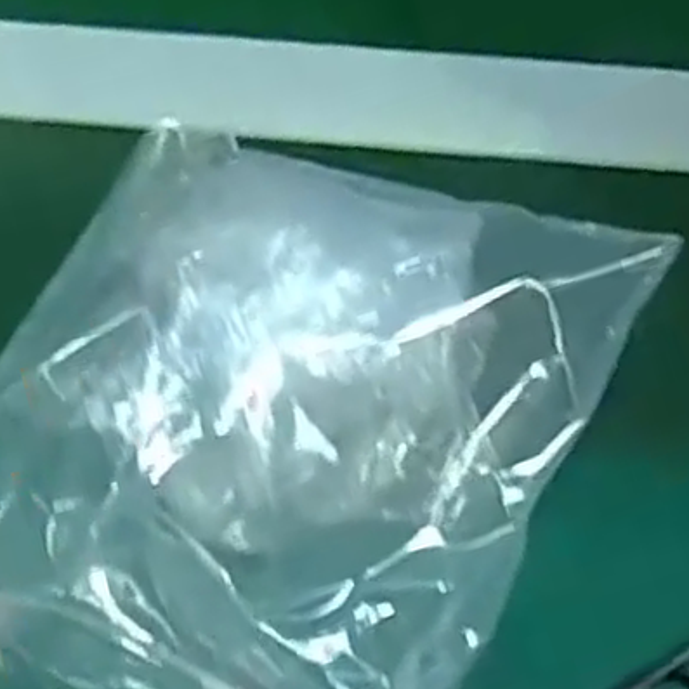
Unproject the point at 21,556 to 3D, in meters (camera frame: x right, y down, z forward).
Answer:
(-0.089, 0.059, 0.343)

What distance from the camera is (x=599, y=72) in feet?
1.561

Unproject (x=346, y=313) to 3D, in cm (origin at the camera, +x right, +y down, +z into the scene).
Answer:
(0.1, -0.9, 34.3)

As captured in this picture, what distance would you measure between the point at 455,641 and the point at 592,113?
0.222 m

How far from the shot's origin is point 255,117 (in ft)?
1.625

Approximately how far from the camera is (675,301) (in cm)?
40.7

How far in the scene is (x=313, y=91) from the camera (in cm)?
50.0

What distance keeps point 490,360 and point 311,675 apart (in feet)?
0.345

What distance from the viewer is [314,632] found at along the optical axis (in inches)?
13.57

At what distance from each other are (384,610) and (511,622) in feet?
0.117

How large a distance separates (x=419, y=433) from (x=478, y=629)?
0.199 ft

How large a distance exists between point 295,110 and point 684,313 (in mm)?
179

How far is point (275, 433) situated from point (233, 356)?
2.6cm

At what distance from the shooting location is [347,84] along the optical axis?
500 millimetres

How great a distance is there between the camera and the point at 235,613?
1.132 feet

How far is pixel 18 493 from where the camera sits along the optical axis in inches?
13.59

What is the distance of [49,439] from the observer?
0.349 meters

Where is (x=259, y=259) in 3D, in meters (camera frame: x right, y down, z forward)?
(-0.024, -0.024, 0.347)
